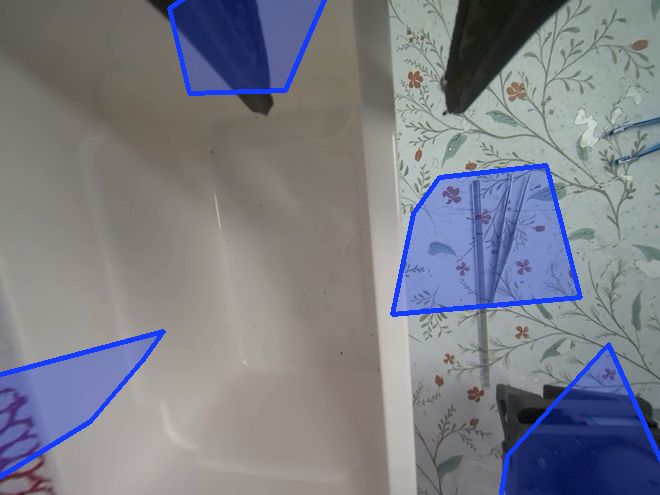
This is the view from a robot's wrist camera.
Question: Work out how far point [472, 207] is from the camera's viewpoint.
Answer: In this image, the depth of point [472, 207] is roughly 251mm.

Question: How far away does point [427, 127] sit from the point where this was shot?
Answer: The estimated depth of point [427, 127] from the camera is 253mm.

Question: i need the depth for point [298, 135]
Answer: The camera sees point [298, 135] at a depth of 290mm.

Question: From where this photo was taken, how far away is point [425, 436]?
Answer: From where the picture was taken, point [425, 436] is about 300mm away.

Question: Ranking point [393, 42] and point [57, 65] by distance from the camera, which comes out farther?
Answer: Of point [393, 42] and point [57, 65], the one farther from the camera is point [393, 42].

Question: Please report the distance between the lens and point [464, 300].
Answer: The distance between the lens and point [464, 300] is 266mm.

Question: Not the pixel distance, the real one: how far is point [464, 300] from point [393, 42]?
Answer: The vector from point [464, 300] to point [393, 42] has a length of 238mm.

